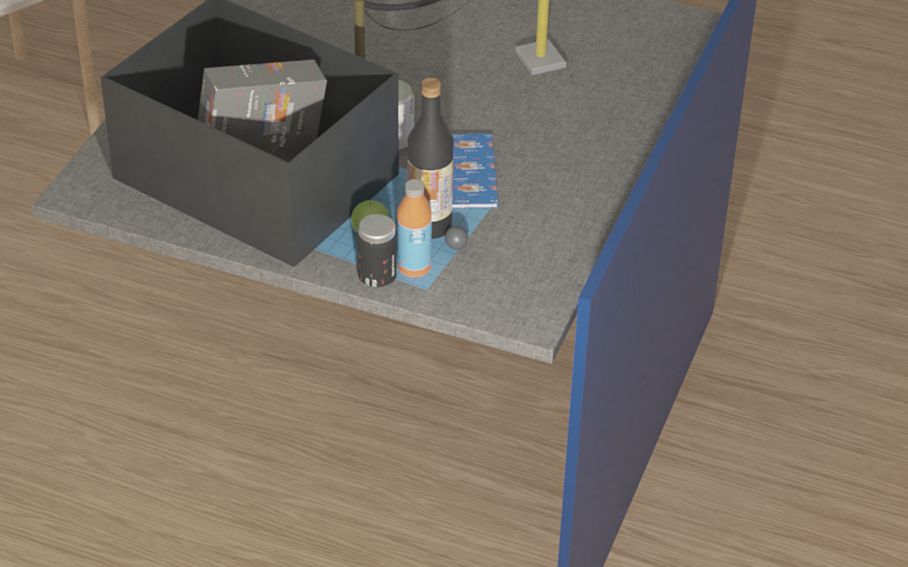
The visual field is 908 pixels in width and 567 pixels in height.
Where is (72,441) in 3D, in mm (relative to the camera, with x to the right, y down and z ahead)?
(-783, 324, 4183)

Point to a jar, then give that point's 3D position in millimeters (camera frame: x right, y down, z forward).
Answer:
(377,250), at (-125, -54, 3309)

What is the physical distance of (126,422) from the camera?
13.861ft

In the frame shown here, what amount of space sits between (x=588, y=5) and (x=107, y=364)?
50.58 inches

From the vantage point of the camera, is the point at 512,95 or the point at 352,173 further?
the point at 512,95

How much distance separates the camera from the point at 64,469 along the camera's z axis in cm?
412.5

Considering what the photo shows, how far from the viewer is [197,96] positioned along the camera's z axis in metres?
3.68

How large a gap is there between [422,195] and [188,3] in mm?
2207

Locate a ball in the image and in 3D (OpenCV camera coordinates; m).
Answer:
(456, 237), at (0.004, -0.077, 3.416)

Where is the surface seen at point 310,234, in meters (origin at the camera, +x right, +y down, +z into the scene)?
(-0.240, -0.082, 3.406)

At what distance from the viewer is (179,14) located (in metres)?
5.29

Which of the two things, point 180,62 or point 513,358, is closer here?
point 180,62

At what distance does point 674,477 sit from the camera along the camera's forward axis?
4.14 meters

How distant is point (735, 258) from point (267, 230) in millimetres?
1562

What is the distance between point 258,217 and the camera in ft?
11.10

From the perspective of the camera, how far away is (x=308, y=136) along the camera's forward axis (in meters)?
3.50

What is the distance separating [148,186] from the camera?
11.541 feet

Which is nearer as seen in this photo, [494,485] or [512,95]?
[512,95]

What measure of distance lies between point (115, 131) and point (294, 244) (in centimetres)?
38.4
